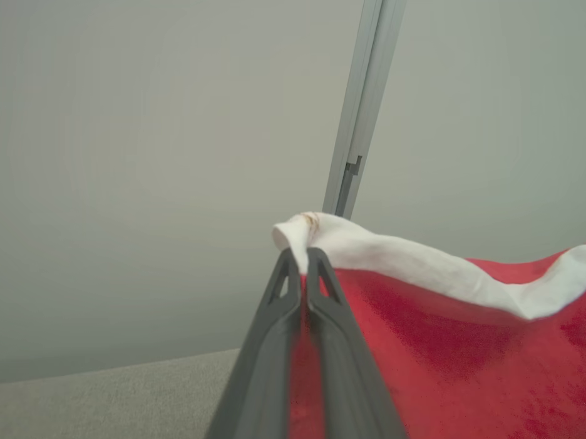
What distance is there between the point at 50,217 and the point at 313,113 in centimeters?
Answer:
Around 38.1 centimeters.
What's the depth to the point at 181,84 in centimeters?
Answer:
Around 39.6 centimeters.
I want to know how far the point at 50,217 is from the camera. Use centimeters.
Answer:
Around 40.0 centimeters.
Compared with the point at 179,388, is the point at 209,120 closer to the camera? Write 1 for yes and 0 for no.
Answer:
0
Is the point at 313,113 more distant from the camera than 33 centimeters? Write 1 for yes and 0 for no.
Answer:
1
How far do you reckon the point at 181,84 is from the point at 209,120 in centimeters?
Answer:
Around 5.3 centimeters.
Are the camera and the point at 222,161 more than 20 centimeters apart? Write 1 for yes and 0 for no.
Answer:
1
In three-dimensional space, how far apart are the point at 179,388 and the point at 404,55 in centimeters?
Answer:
Around 53.8 centimeters.
